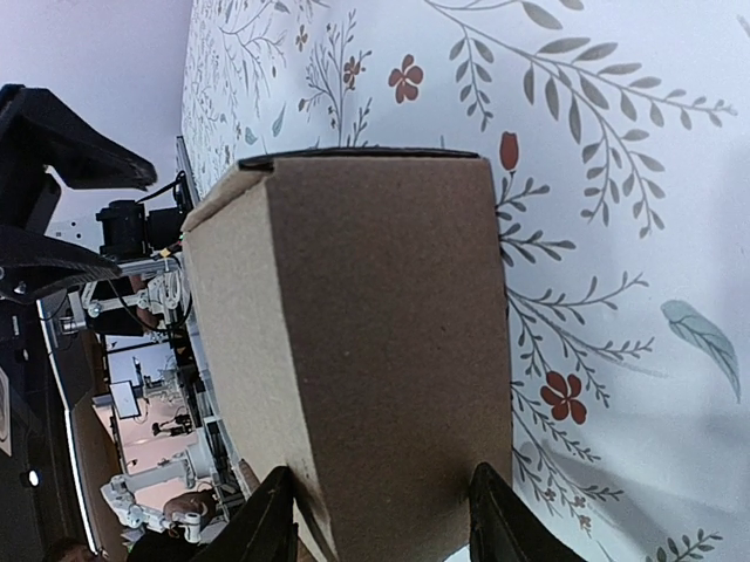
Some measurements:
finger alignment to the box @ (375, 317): Left 0.1 inches; up 1.9 inches
